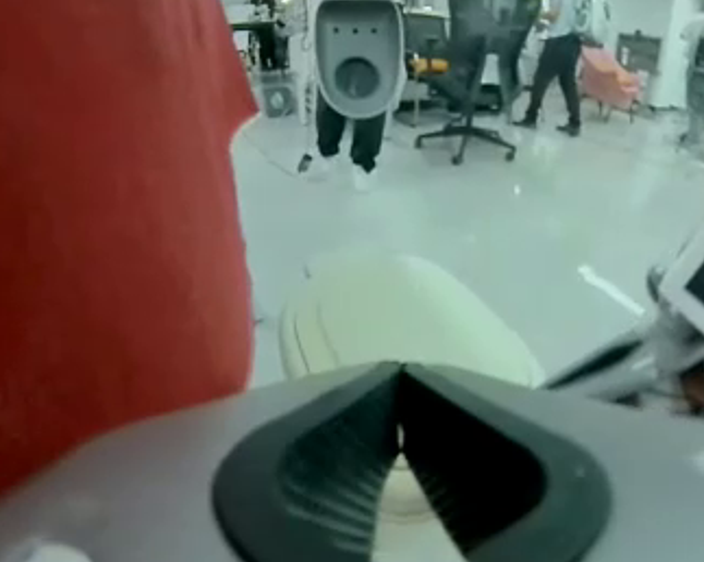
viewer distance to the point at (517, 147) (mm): 2097
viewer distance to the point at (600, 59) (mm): 2676
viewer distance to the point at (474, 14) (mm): 1228
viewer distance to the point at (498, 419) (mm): 77
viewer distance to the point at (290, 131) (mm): 2513
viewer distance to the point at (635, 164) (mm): 1816
